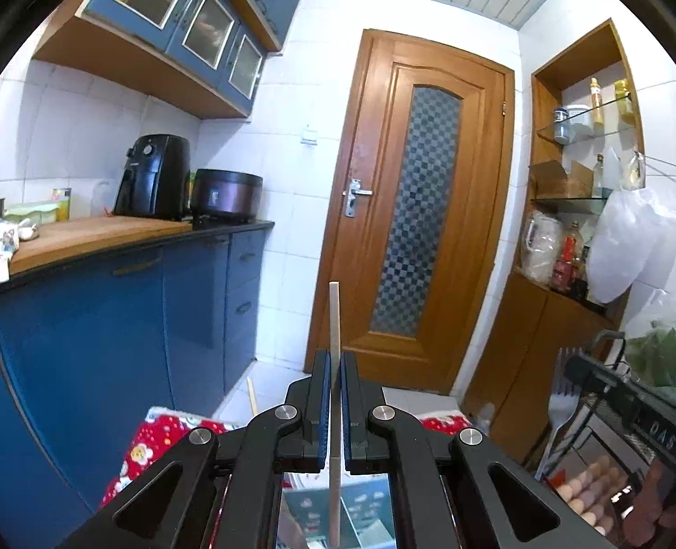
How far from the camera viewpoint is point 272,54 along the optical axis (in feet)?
3.696

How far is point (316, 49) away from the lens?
1.112m

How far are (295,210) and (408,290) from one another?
672 mm

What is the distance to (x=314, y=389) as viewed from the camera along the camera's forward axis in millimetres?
91

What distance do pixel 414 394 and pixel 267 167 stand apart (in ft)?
4.735

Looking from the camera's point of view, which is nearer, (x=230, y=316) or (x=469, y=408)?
(x=230, y=316)

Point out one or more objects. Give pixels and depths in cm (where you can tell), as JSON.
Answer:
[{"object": "blue utensil holder", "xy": [365, 508], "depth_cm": 19.7}, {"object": "pale chopstick", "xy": [333, 319]}, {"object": "fork", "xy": [563, 410]}]

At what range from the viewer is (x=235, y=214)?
3.477ft

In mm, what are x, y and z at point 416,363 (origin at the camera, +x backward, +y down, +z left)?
(-1411, 478, -426)

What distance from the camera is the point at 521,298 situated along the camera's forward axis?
3.294 feet

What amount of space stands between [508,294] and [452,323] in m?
0.346

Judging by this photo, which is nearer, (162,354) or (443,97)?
(162,354)

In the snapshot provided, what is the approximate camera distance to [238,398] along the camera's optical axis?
116.2 cm

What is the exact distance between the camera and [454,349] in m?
1.378

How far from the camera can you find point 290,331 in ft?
4.778

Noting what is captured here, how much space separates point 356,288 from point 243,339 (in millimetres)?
607

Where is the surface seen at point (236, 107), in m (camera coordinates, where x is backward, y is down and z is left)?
(-1.066, -0.780, 0.467)

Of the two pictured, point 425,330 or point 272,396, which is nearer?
point 272,396
